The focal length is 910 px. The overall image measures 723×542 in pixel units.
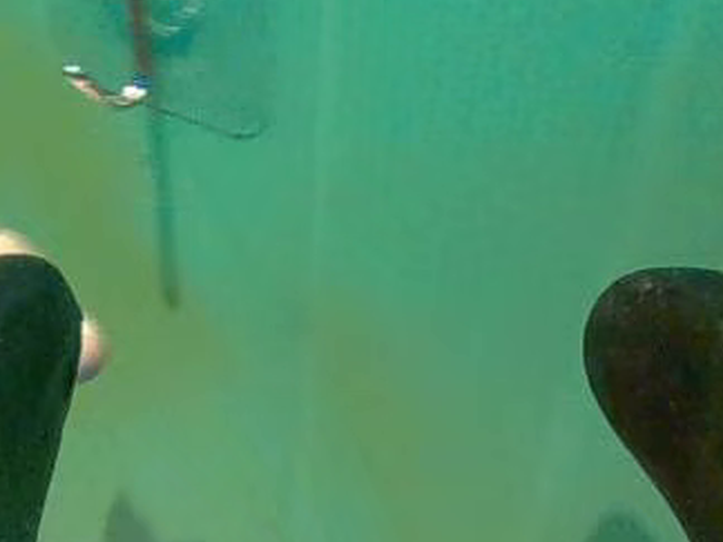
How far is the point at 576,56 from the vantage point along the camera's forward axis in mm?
113

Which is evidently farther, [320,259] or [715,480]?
[320,259]

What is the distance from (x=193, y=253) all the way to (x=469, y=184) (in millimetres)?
63

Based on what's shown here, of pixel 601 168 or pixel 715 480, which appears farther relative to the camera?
pixel 601 168

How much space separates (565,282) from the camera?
0.417ft

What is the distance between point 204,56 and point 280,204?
0.03 metres

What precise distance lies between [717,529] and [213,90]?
0.10 metres

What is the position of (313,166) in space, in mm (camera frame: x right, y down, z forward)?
(-8, -17, 144)

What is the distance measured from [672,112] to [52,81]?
0.12 m

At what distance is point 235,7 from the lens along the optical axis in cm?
13.8

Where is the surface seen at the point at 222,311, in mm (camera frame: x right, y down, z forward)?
(-27, 8, 173)

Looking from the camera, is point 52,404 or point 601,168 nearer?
point 52,404

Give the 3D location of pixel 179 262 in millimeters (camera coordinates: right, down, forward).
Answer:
(-36, -2, 173)

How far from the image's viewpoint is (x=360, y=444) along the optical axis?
0.17 metres

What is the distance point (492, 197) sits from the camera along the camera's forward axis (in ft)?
0.42

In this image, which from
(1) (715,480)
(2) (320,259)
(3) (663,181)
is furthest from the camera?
(2) (320,259)

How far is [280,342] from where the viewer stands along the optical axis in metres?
0.17

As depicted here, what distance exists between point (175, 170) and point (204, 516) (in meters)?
0.09

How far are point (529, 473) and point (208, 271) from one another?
0.225 ft

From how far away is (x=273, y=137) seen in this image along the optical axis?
0.15 meters

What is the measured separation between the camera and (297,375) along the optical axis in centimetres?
16.8

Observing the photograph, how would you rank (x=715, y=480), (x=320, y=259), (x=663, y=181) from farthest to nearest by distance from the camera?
(x=320, y=259)
(x=663, y=181)
(x=715, y=480)

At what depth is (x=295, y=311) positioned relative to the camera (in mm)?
161
